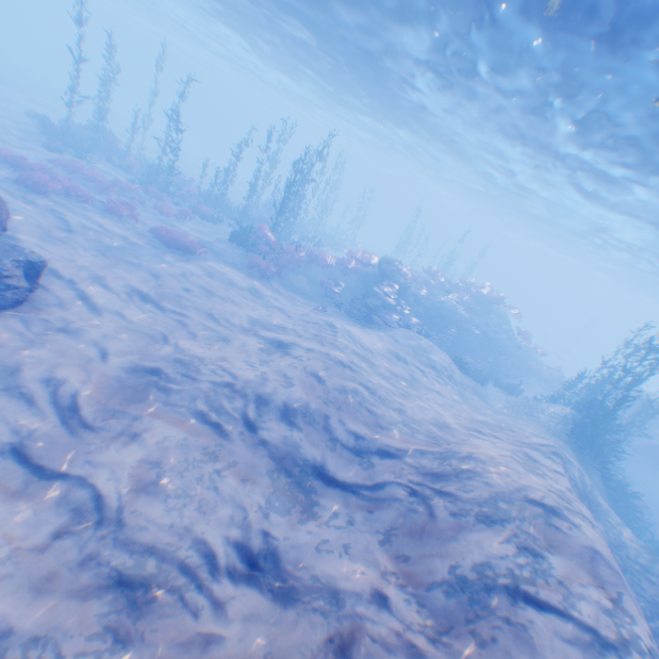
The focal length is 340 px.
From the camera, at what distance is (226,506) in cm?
605

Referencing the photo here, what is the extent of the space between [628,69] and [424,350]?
460 inches

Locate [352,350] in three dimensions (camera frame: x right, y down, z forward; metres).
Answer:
(0.91, 0.82, 13.09)

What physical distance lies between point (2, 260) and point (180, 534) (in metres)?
7.92

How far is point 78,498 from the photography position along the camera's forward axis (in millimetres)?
5278

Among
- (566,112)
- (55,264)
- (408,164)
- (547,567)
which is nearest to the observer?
(547,567)

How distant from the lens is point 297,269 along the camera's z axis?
65.3 feet

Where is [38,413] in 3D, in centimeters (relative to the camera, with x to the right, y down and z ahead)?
(-530, 153, 625)

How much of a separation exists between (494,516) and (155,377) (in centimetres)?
769

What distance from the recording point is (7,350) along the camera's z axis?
7.28m

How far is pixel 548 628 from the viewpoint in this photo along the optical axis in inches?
168

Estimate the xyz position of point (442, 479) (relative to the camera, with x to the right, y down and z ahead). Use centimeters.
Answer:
(235, 312, 710)

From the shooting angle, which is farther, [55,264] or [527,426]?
[527,426]

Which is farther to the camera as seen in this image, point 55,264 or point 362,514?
point 55,264

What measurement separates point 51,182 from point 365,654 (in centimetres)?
1947

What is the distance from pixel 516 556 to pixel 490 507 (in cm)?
93

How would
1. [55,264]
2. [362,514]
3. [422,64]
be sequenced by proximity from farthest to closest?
[422,64], [55,264], [362,514]

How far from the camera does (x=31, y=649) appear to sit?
3681 mm

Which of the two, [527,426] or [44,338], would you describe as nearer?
[44,338]

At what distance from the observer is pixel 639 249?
2838 cm

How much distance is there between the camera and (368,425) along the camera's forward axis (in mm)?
9022

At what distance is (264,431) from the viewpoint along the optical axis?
7.74 metres

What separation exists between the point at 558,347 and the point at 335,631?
60.7 meters
